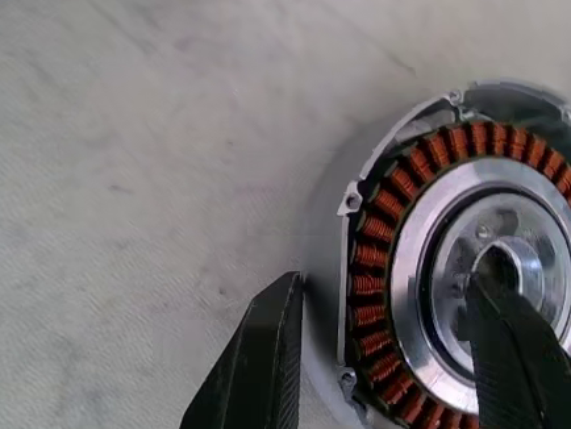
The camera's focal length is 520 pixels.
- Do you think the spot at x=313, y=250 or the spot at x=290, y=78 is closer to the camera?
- Going with the spot at x=313, y=250.
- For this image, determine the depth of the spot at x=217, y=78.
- About 120 mm.
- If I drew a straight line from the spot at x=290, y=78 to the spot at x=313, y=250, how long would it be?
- It comes to 46 mm.
